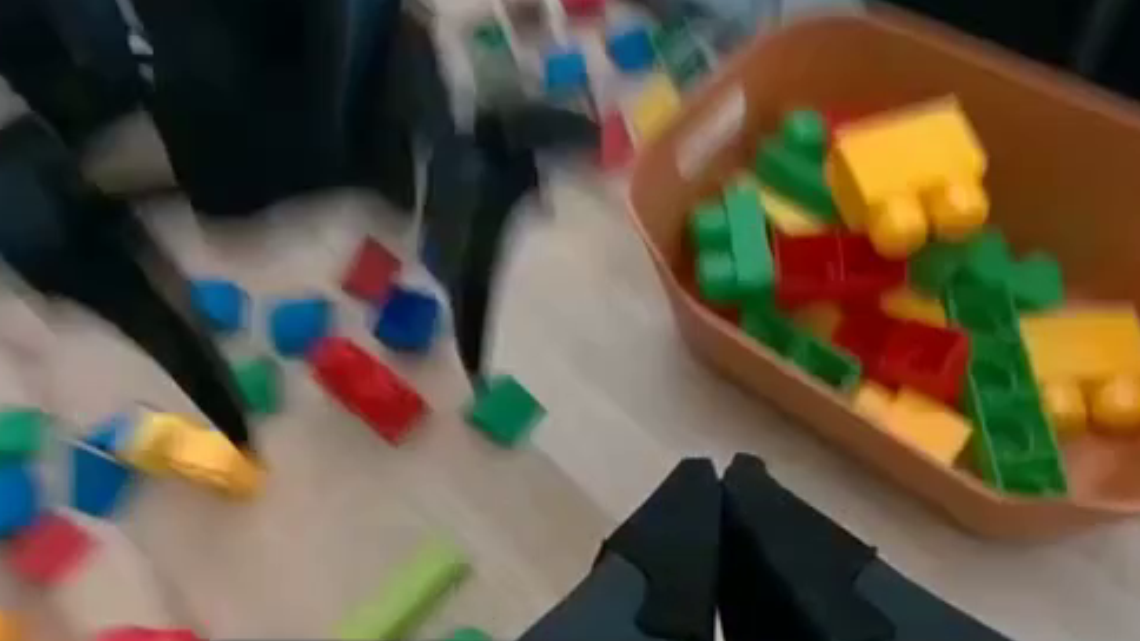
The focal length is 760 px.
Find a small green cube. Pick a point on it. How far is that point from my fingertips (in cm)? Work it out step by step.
Where the fingertips would meet: at (720, 480), depth: about 10.9 cm
Small green cube: at (505, 413), depth: about 42.3 cm
Forward = object depth - fingertip depth = 42.3 - 10.9 = 31.4 cm
Right of the fingertips: about -8.9 cm
Down from the fingertips: about 1.6 cm
Straight-line distance = sqrt(forward^2 + right^2 + down^2) = sqrt(31.4^2 + (-8.9)^2 + 1.6^2) = 32.7 cm
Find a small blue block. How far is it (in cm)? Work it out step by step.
Pixel: (300, 314)
Edge pixels: (269, 327), (330, 327)
Size in the image = 330 - 269 = 61 px
Physical size: about 3.7 cm
Depth = focal length * physical size / size in the image = 760 * 3.7 / 61 = 46.1 cm
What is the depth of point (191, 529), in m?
0.416
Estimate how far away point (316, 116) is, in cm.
17.2
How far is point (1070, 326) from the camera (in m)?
0.391
